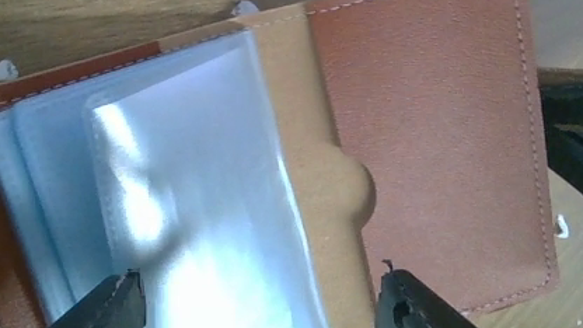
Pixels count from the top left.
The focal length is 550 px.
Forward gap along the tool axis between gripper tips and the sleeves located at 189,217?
0.022 m.

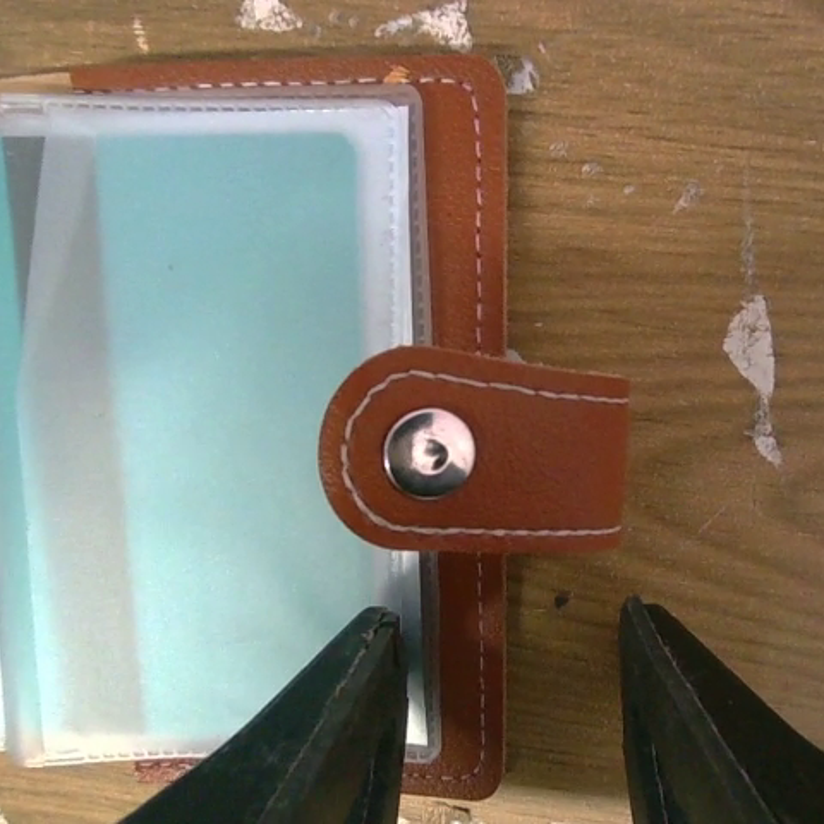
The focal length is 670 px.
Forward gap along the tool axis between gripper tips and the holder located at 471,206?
0.020 m.

